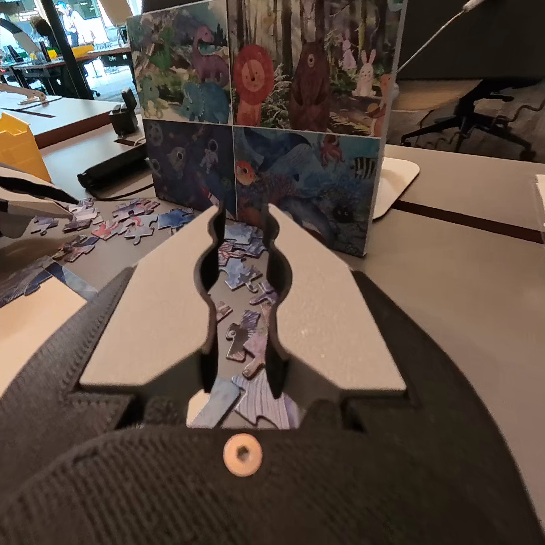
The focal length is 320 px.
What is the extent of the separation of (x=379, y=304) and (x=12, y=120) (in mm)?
746

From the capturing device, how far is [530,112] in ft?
7.639

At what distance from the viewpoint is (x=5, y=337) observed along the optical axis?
27.0 cm

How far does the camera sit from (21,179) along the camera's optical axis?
34.4 cm

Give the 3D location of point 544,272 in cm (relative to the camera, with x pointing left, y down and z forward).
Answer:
(-21.6, -0.4, 28.0)

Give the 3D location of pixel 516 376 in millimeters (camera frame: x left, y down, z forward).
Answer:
(-147, 60, 220)

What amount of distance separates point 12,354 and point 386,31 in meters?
0.379

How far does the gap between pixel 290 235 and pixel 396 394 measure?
5.9cm

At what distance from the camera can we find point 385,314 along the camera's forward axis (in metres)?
0.084

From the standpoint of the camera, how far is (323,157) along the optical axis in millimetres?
279

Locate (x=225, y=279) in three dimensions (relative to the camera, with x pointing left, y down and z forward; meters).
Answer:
(0.047, 0.003, 0.301)

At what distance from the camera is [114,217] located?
0.411 m

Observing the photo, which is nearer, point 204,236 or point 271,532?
point 271,532

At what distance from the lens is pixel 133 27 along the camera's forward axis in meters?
0.315

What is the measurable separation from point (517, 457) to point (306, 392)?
0.576 feet

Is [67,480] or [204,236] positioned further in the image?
[204,236]

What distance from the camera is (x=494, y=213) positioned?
0.344 metres

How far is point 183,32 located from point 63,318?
0.302 meters

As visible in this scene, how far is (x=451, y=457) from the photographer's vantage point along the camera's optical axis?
0.061 m

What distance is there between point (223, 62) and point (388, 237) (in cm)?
23.7
